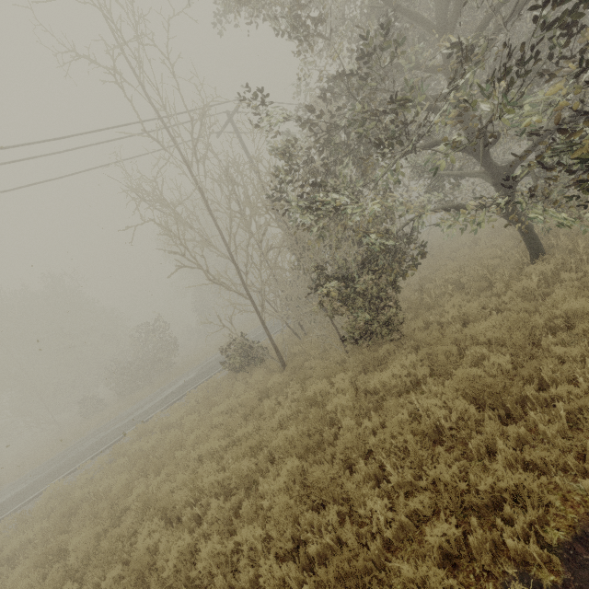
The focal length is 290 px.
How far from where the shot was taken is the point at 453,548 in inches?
133

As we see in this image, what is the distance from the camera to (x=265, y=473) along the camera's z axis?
6.54 metres

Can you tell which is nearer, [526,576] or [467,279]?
[526,576]

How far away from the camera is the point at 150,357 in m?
27.0

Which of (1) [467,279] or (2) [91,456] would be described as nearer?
(1) [467,279]

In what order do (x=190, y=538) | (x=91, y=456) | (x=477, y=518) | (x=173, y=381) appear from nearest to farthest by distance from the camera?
(x=477, y=518)
(x=190, y=538)
(x=91, y=456)
(x=173, y=381)

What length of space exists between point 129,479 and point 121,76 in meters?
12.9

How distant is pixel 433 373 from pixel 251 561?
17.0 feet

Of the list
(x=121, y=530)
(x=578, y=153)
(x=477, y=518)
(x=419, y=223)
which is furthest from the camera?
(x=419, y=223)

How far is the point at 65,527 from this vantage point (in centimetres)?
822

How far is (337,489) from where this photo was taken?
4.55 metres

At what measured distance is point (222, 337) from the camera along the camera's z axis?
1257 inches

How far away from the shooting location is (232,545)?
182 inches

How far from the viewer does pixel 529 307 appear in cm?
694

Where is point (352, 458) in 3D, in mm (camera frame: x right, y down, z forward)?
(1115, 3133, 5617)

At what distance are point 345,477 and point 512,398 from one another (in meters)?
2.92

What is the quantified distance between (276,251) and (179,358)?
26.8 meters

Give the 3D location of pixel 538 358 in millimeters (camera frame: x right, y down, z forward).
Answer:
(4719, 1235, 5688)

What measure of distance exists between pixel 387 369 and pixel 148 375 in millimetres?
25579

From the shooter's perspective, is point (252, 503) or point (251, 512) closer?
point (251, 512)

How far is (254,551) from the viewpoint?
15.0 feet

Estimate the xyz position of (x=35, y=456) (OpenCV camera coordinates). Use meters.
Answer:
(-18.71, 11.73, 21.27)

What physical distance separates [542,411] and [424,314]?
5.65 meters
